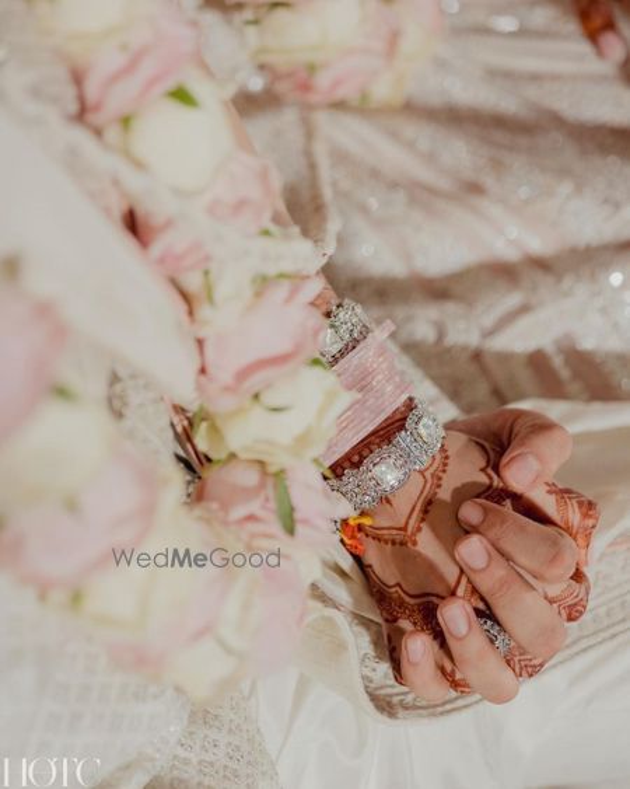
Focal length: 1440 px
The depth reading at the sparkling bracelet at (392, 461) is 72.3 centimeters.
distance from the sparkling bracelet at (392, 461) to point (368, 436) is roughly 1.9 centimeters
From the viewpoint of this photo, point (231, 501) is 50.4 centimeters away.
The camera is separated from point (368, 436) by 73.0 centimeters.
